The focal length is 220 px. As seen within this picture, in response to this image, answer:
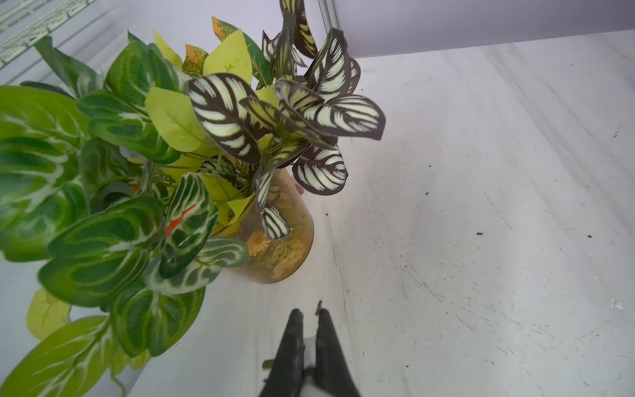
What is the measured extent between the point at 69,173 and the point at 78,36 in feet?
0.746

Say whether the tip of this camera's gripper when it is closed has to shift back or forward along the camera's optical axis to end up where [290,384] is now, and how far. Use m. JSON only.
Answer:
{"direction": "back", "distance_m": 0.036}

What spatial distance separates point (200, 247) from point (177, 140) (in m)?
0.076

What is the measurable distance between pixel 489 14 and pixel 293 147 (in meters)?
0.591

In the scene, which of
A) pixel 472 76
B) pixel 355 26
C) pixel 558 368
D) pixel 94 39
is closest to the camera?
pixel 558 368

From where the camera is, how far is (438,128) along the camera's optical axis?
0.382m

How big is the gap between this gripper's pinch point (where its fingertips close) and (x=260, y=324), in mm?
262

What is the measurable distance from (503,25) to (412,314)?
57.4 centimetres

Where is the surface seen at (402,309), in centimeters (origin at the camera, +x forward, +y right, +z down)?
(26.6, 10.8, 12.8)

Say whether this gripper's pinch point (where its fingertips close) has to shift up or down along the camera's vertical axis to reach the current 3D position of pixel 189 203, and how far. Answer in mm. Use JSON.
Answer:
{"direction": "up", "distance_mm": 46}

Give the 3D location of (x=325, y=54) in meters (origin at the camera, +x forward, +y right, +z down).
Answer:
(0.172, 0.010, -0.102)

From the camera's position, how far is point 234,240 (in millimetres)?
153

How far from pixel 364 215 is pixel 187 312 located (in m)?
0.264

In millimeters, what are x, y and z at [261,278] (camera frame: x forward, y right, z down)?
(317, -72, 110)

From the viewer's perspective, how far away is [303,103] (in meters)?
0.146

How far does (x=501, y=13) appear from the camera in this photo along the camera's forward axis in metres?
0.450

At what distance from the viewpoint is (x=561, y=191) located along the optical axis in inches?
10.71

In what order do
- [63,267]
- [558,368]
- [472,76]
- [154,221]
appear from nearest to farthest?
[63,267] < [154,221] < [558,368] < [472,76]

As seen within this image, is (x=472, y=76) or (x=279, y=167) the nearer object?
(x=279, y=167)

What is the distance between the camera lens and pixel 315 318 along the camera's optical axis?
3.41 inches

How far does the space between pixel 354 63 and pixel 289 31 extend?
0.069 meters

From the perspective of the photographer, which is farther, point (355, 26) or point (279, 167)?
point (355, 26)

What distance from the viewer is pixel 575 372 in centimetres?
19.7

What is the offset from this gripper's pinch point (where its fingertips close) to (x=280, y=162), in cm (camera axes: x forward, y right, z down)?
(3.9, -1.9, -6.9)

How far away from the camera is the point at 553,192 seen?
0.274 m

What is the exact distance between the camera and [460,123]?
0.372m

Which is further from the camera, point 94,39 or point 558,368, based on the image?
point 94,39
